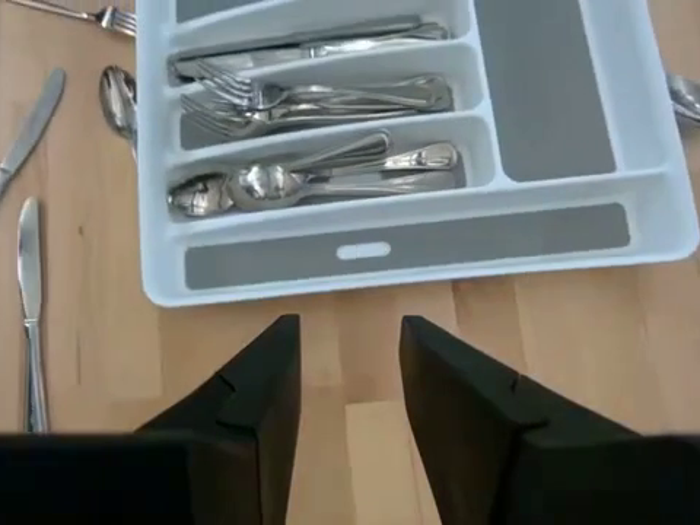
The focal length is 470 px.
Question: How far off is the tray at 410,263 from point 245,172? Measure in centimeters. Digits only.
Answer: 14.9

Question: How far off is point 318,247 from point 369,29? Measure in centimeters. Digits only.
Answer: 19.3

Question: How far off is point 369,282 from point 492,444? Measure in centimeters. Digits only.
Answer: 28.2

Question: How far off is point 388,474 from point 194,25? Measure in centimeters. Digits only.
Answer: 40.0

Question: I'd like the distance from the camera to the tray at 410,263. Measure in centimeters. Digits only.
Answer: 37.9

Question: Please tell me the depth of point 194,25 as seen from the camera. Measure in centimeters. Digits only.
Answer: 39.8

